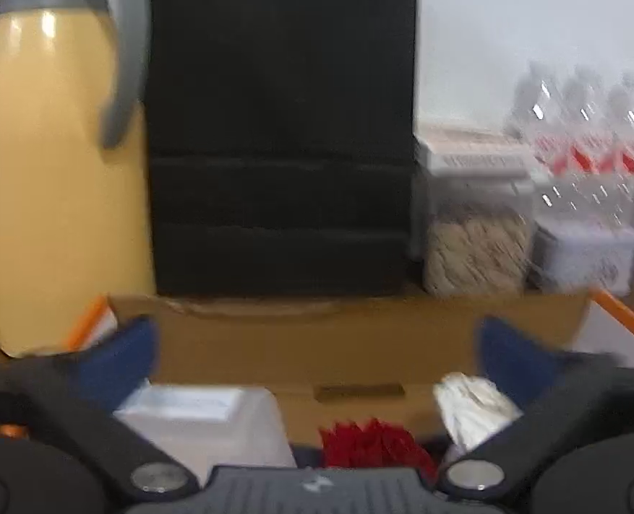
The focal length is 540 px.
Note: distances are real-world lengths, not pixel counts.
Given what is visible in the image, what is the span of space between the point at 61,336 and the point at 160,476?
33.2 cm

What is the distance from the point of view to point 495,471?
0.065 metres

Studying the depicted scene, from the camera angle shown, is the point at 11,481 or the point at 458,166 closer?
the point at 11,481

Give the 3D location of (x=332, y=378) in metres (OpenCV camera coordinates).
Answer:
(0.010, 0.081, 0.352)

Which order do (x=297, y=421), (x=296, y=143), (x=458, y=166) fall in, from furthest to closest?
(x=296, y=143) > (x=458, y=166) > (x=297, y=421)

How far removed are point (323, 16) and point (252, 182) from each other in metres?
0.160

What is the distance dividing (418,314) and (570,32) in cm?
42.8

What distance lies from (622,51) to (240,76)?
0.462 meters

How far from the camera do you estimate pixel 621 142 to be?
1.770 feet

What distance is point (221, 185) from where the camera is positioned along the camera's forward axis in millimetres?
476

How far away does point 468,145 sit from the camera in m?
0.436

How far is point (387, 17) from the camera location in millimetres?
425

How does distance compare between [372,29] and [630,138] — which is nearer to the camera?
[372,29]

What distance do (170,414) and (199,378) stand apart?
0.531 ft

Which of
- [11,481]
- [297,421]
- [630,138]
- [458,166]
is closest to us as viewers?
[11,481]

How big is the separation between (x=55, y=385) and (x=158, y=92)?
0.416 metres

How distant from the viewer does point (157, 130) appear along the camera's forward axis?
46.2cm

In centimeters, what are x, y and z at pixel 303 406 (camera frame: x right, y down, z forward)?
(-0.9, 9.7, 34.1)

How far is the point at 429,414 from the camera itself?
334 millimetres

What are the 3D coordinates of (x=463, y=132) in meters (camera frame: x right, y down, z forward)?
(0.144, -0.121, 0.508)

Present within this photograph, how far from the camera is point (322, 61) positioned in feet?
1.455

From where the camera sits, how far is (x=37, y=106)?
305 mm

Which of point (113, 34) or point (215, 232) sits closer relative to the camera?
point (113, 34)
